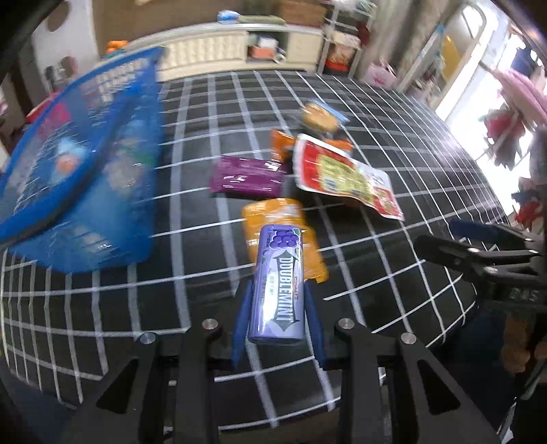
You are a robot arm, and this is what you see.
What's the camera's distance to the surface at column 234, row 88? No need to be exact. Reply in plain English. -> 33 cm or so.
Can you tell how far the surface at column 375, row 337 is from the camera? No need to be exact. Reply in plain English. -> It's about 7 cm away.
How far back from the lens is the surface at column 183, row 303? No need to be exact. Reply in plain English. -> Roughly 16 cm from the viewpoint.
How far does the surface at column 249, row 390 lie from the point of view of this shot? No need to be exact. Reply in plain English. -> That's 13 cm.
